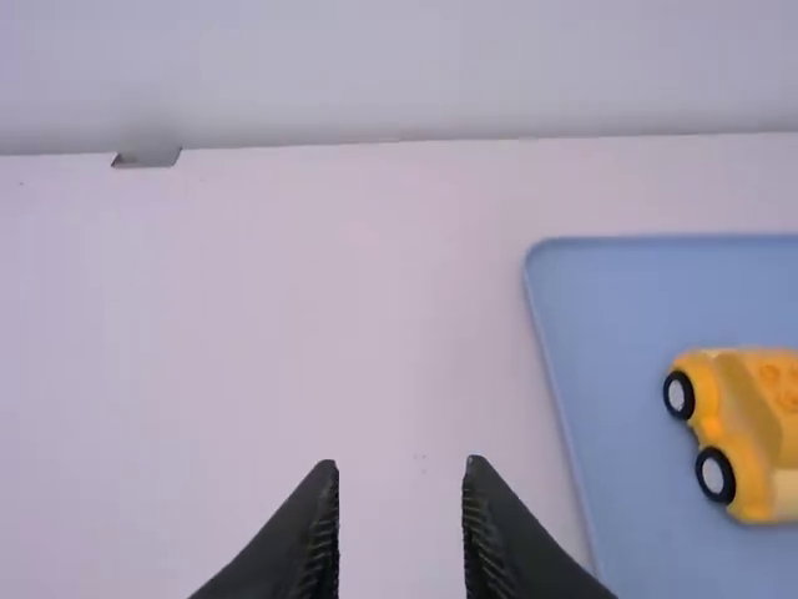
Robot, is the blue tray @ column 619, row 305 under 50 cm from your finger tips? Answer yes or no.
Yes

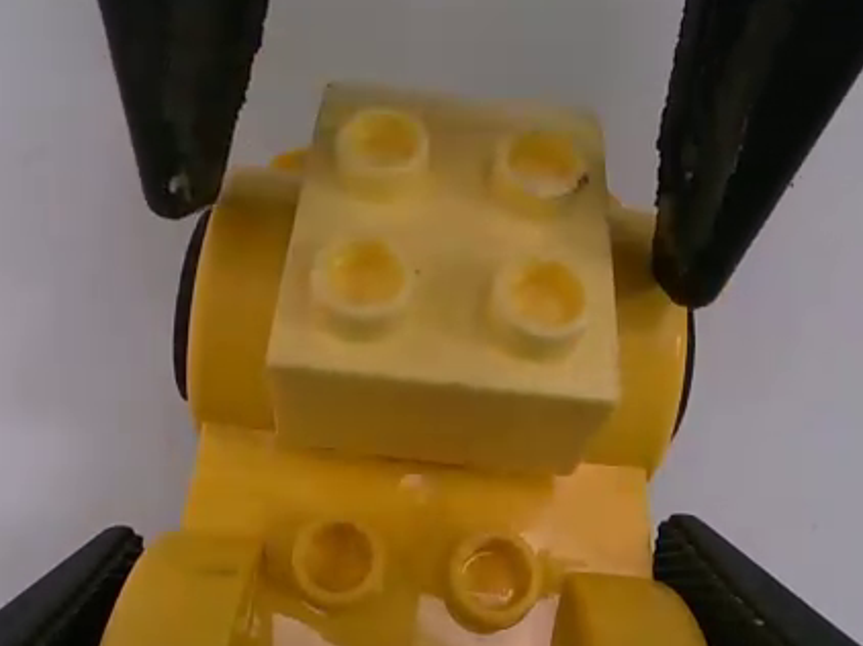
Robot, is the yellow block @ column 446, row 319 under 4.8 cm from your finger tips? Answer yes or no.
Yes

